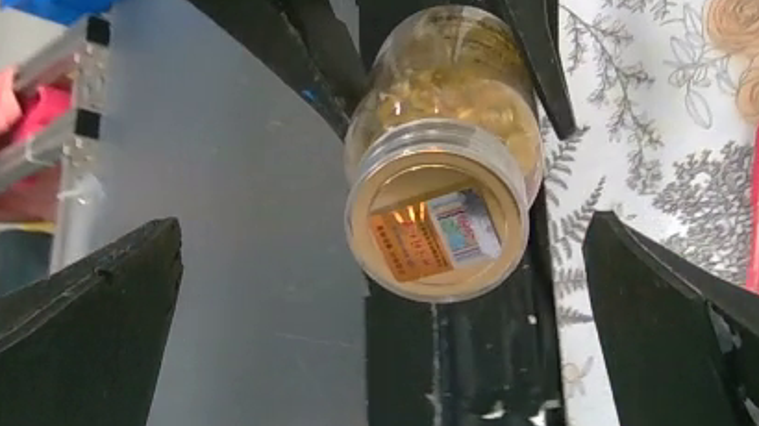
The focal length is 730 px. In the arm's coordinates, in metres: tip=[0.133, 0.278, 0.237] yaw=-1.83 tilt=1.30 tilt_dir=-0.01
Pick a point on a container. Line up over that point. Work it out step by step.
Container: pixel (441, 139)
Spot straight below the gripper: (414, 239)
Error right in the picture ~ 0.010 m
Error up in the picture ~ 0.020 m
Picture right, in the arm's axes = (cos(yaw), sin(yaw)) = (cos(-1.83), sin(-1.83)) = (-0.256, -0.967)
Picture up, in the arm's axes = (-sin(yaw), cos(yaw)) = (0.967, -0.256)
Move = error right * picture right + error up * picture up = 0.010 * (-0.256, -0.967) + 0.020 * (0.967, -0.256) = (0.017, -0.015) m
New position = tip + move = (0.133, 0.278) + (0.017, -0.015) = (0.150, 0.263) m
Length of the move = sqrt(0.017**2 + (-0.015)**2) = 0.023 m
Lined up already (within 0.02 m)? 0.023 >= 0.02, so no
